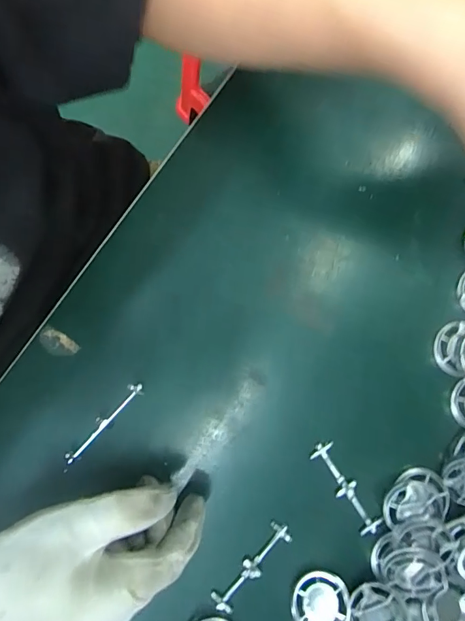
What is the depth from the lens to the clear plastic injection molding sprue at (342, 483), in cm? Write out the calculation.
Opposite edges: (317, 444), (376, 534)
True size parallel to the image plane ≈ 7.8 cm
Apparent size = √((376 − 317)² + (534 − 444)²) = 108 px
Focal length ≈ 420 px
Depth = focal length × true size / apparent size = 420 × 7.8 / 108 = 30.3 cm
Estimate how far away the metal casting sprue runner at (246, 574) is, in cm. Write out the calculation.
Opposite edges: (285, 525), (215, 610)
True size parallel to the image plane ≈ 7.7 cm
Apparent size = √((285 − 215)² + (610 − 525)²) = 110 px
Depth = focal length × true size / apparent size = 420 × 7.7 / 110 = 29.4 cm
